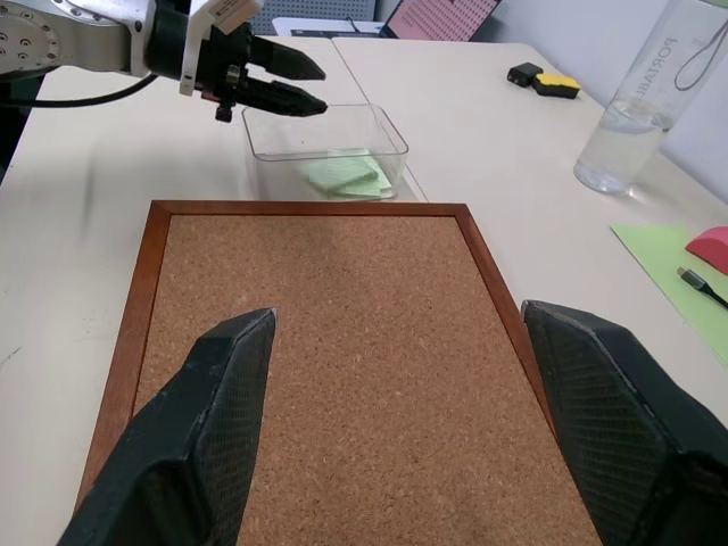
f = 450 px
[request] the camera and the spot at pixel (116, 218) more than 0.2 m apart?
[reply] Yes
